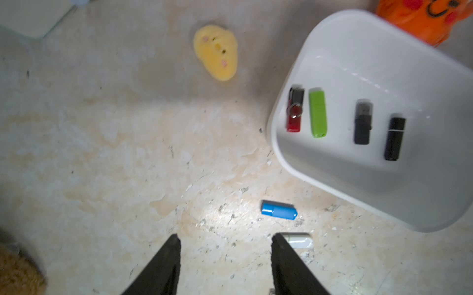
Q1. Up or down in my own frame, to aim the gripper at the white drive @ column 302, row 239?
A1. Down

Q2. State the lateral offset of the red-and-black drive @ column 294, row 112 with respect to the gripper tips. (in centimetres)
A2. Right: 8.4 centimetres

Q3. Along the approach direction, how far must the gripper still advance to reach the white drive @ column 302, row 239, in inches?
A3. 4.0 inches

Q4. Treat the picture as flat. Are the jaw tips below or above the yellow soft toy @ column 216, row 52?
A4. Below

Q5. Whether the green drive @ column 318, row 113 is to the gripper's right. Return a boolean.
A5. True

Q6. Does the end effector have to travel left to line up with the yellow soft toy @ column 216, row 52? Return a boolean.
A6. True

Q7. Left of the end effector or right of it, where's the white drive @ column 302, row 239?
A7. Right

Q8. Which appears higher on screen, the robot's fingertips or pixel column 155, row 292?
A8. The robot's fingertips

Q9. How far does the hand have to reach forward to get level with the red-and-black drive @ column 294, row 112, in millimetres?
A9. 158 millimetres

